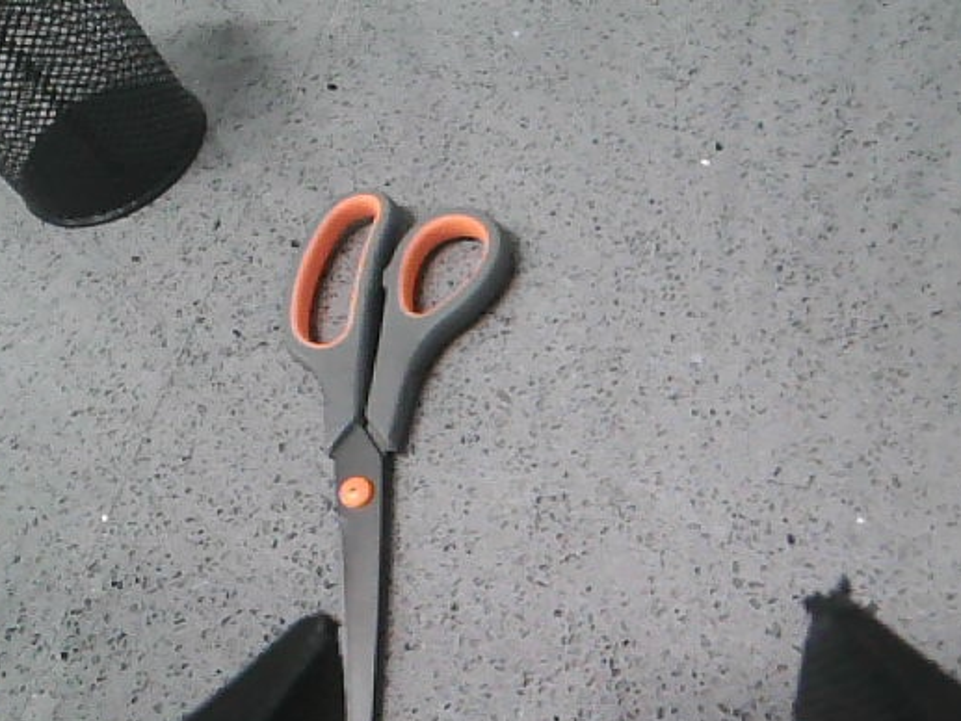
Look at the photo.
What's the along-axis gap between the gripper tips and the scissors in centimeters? Only counting the approach direction, the scissors is forward of the fingertip plane by 18.6 centimetres.
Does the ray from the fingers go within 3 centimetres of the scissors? No.
